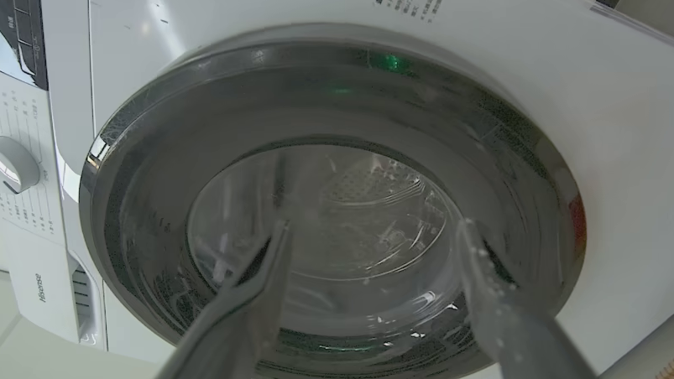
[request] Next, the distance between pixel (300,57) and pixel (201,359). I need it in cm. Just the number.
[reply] 24.9
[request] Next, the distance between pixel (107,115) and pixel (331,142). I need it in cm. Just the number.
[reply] 23.0
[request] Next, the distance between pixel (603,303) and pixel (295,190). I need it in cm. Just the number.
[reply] 40.9
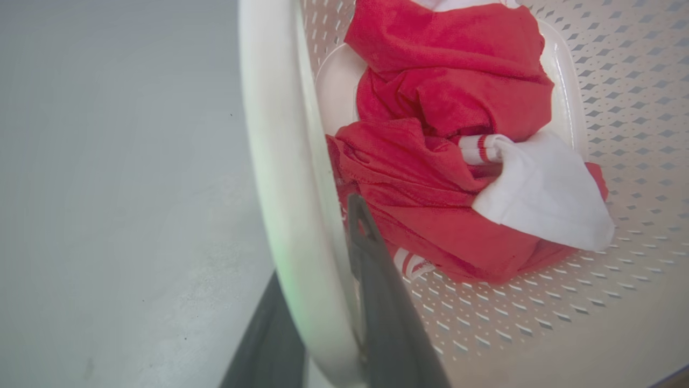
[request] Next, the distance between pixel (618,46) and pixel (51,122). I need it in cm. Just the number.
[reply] 49.5
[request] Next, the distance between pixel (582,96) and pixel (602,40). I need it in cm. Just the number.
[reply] 5.2
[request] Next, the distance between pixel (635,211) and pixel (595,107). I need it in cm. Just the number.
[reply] 10.8
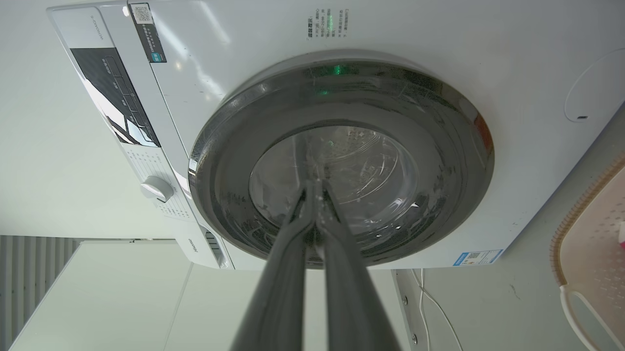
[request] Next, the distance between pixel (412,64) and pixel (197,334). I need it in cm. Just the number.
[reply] 122.8
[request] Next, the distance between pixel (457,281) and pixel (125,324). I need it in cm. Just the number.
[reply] 137.4
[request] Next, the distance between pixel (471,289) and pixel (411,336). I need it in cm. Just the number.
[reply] 67.8
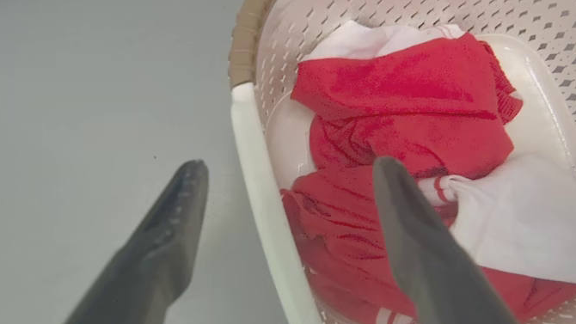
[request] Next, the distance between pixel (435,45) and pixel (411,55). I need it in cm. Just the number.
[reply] 2.1
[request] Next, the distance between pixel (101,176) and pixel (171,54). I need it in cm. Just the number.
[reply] 10.7
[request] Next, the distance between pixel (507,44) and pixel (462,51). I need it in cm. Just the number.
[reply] 7.9
